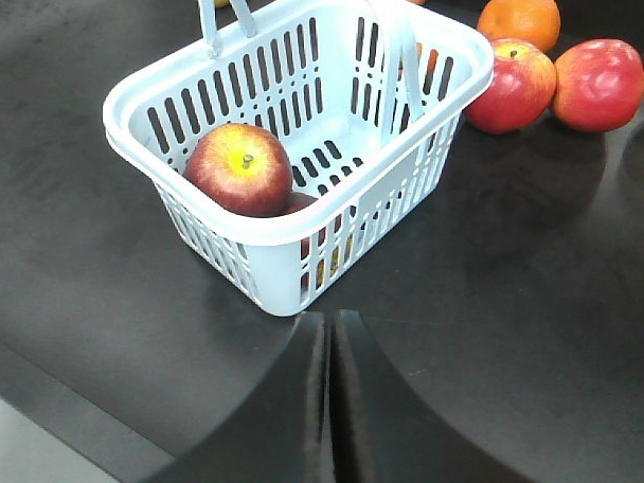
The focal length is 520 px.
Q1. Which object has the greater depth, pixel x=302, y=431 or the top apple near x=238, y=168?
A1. top apple near x=238, y=168

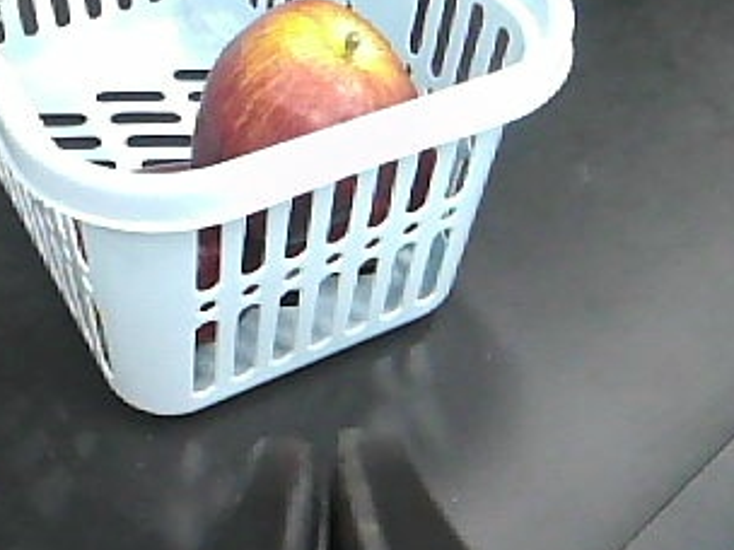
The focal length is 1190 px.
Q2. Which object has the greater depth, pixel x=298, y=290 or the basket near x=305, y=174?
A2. pixel x=298, y=290

